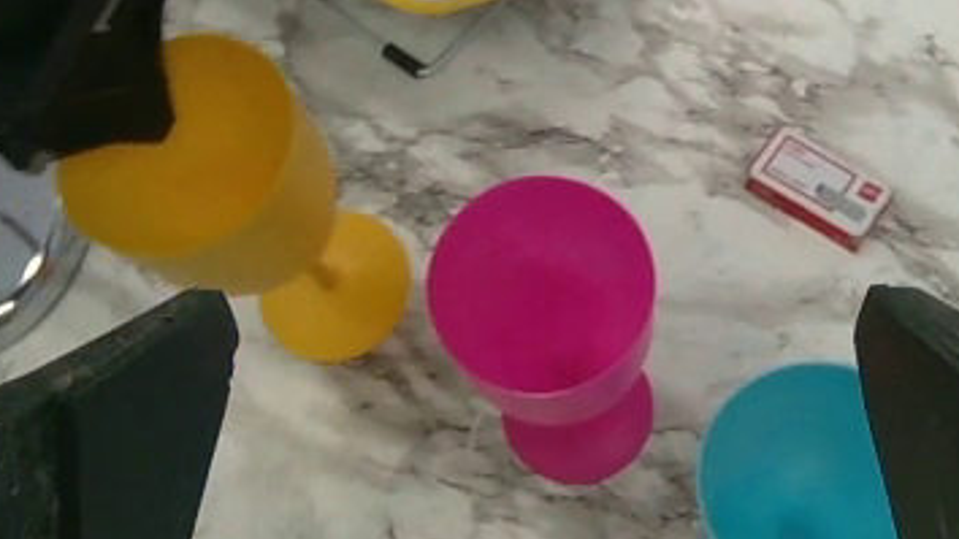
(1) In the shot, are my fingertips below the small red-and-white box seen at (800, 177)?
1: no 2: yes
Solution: 2: yes
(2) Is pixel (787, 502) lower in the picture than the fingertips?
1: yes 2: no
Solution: 1: yes
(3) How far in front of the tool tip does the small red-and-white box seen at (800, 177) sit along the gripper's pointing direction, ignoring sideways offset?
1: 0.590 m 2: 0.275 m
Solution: 2: 0.275 m
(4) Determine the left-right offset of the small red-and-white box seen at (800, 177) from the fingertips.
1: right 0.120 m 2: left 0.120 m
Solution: 1: right 0.120 m
